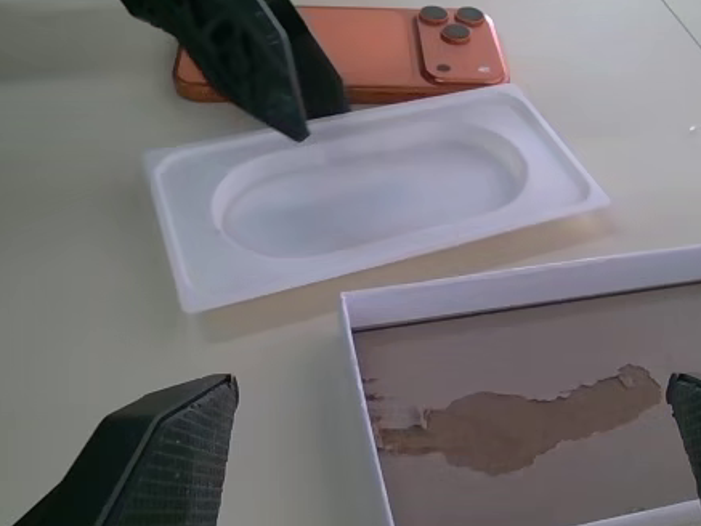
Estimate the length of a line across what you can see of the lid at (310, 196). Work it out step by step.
Physical span: about 17.8 cm
Edges: (164, 234), (556, 135)
Span in the image = sqrt((556 - 164)^2 + (234 - 135)^2) = 404 px
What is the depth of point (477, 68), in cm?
31.2
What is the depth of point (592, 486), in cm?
19.3
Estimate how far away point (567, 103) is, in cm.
32.0
